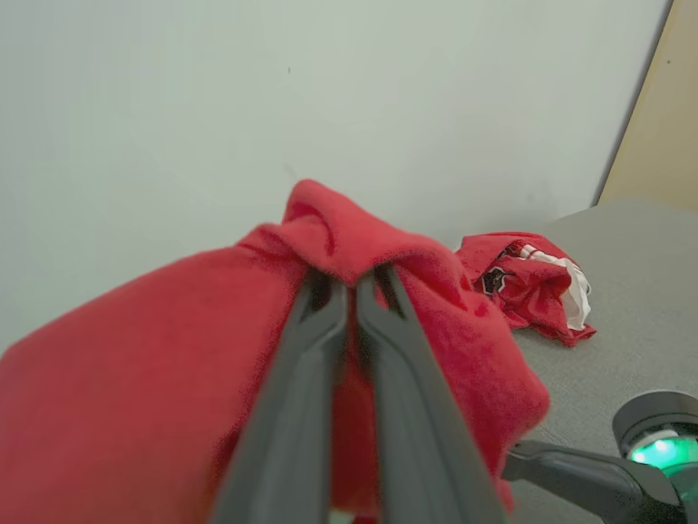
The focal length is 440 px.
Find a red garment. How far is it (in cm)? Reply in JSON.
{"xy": [527, 282], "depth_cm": 53.0}
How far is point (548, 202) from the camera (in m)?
1.410
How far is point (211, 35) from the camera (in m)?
0.570
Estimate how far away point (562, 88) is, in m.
1.171
